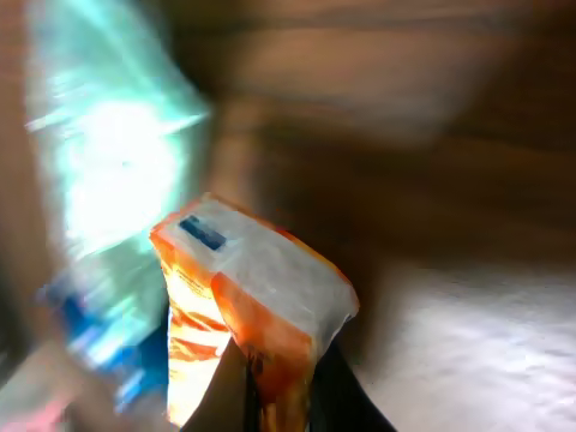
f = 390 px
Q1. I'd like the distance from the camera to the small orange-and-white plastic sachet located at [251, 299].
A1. Looks like 7.7 cm.

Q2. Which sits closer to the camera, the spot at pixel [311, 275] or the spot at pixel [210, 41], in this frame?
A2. Pretty sure it's the spot at pixel [311, 275].

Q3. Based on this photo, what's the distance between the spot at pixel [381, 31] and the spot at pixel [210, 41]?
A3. The distance is about 5.0 cm.

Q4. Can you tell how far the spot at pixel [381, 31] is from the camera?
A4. I'd estimate 7.8 cm.

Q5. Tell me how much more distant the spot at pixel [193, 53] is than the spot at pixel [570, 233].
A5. 3.9 cm farther.

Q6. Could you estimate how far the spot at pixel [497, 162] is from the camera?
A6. The camera is 7.5 cm from the spot at pixel [497, 162].

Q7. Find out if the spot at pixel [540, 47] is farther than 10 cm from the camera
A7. no

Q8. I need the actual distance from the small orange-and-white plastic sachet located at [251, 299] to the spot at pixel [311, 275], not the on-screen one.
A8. Around 1.4 cm.

